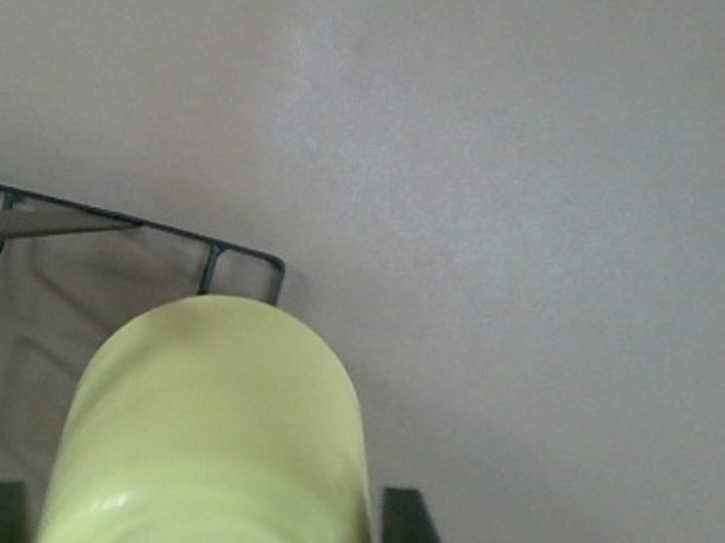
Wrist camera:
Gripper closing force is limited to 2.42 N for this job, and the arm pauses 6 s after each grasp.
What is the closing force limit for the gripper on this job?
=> 2.42 N
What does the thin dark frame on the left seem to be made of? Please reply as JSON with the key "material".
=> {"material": "metal wire"}
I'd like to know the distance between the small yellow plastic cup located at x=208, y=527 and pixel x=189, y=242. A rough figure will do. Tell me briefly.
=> Just about 7 inches.
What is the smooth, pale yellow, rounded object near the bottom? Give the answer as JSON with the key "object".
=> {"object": "cup"}
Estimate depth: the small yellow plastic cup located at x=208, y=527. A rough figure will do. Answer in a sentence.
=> The depth is 5 inches.
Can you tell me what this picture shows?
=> A pale yellow cup is seen up close between dark gripper fingers, with part of a dark wire rack behind it on a plain greyish surface.
